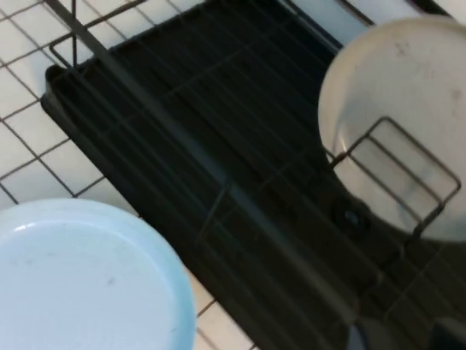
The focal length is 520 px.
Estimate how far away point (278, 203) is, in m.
0.499
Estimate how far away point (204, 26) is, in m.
0.577
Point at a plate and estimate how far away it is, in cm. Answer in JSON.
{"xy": [408, 72], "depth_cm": 44.4}
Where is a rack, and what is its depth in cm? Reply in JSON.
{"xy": [193, 113], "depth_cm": 52.1}
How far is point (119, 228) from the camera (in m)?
0.421
